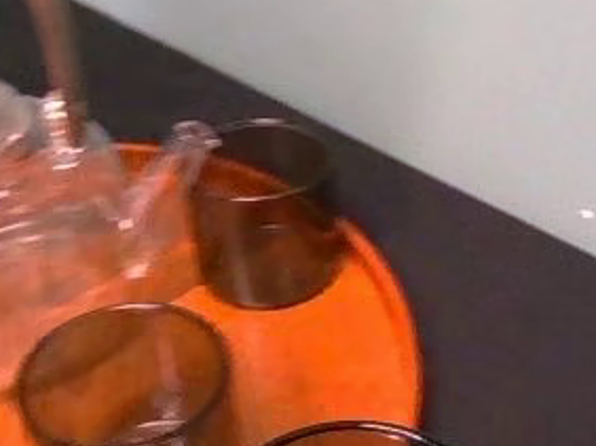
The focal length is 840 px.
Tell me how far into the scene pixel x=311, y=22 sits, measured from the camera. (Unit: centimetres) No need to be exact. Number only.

52

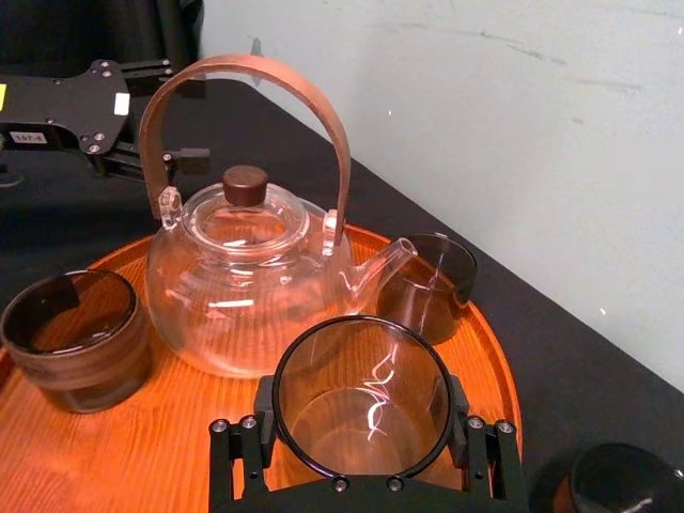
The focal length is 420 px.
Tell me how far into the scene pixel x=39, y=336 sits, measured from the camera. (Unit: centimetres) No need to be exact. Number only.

25

